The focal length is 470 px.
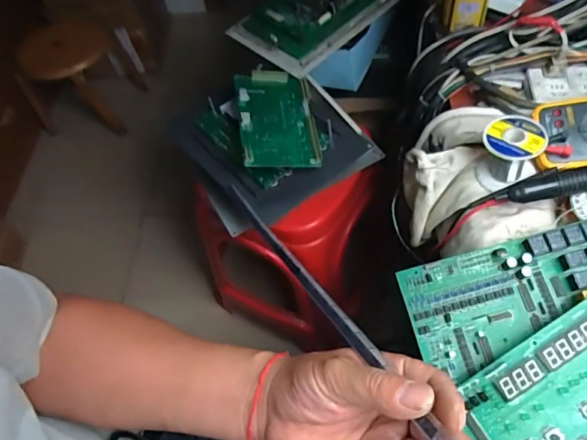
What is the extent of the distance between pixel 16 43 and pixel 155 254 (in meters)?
0.711

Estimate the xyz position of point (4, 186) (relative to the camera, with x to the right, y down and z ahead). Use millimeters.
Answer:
(-805, -94, 1390)

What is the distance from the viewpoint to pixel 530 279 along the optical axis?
0.432m

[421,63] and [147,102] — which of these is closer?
[421,63]

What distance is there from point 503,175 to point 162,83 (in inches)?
54.12

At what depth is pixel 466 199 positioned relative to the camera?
1.778ft

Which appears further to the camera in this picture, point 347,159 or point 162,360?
point 347,159

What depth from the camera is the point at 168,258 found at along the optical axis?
1.354m

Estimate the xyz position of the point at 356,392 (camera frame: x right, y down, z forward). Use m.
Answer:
(0.037, 0.099, 0.271)

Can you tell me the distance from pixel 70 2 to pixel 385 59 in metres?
1.034

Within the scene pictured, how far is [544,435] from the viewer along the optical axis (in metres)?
0.359

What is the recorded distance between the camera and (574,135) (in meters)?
0.504

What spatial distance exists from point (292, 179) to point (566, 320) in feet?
1.522

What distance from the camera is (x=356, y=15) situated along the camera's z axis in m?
0.874

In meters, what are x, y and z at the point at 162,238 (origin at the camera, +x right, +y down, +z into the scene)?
(-0.369, 0.052, 1.377)

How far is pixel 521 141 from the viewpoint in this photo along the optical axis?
0.484m

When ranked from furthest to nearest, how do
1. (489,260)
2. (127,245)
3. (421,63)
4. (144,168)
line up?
(144,168) → (127,245) → (421,63) → (489,260)

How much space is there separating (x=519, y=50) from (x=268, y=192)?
1.346 ft

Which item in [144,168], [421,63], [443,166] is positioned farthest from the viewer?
[144,168]

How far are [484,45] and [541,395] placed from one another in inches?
18.74

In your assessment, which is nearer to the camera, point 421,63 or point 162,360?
point 162,360

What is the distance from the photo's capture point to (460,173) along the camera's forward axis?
1.832 feet

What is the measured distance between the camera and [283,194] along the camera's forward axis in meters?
0.751
